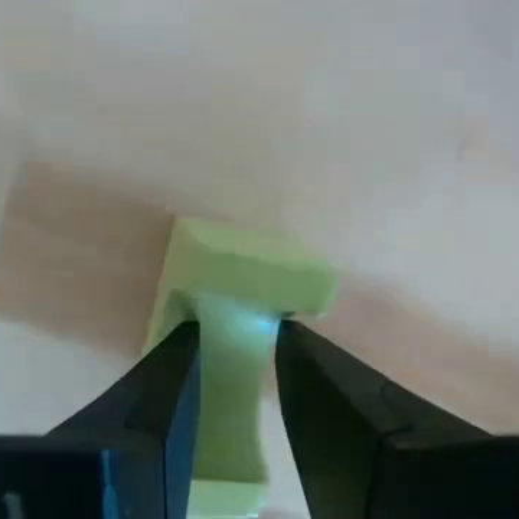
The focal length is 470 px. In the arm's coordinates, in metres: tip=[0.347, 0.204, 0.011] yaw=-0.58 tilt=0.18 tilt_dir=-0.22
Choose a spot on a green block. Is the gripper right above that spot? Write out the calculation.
Green block: pixel (235, 309)
Spot straight below the gripper: (227, 317)
Offset right in the image ≈ 0.002 m
Offset up in the image ≈ 0.002 m
Image right, in the arm's axes = (cos(yaw), sin(yaw)) = (cos(-0.58), sin(-0.58)) = (0.836, -0.548)
Image up, in the arm's axes = (-sin(yaw), cos(yaw)) = (0.548, 0.836)
Move = offset right × image right + offset up × image up = 0.002 × (0.836, -0.548) + 0.002 × (0.548, 0.836) = (0.003, 0.001) m
Target = tip + move = (0.347, 0.204) + (0.003, 0.001) = (0.350, 0.205) m
Distance to move = √(0.003² + 0.001²) = 0.003 m
Lined up (within 0.02 m)? 0.003 < 0.02, so yes
